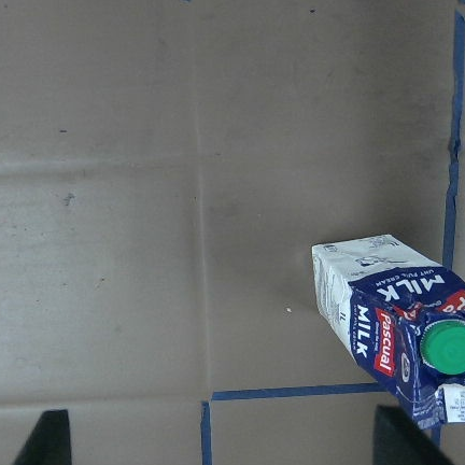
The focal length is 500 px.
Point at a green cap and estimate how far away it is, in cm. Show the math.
Pixel: (451, 348)
Edge pixels: (454, 320), (454, 374)
Apparent size = 374 − 320 = 54 px
Actual size ≈ 3.2 cm
Distance from the camera = focal length × actual size ÷ apparent size = 500 × 3.2 ÷ 54 = 29.6 cm
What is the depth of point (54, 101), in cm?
43.7
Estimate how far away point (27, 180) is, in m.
0.452
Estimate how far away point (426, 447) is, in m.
0.119
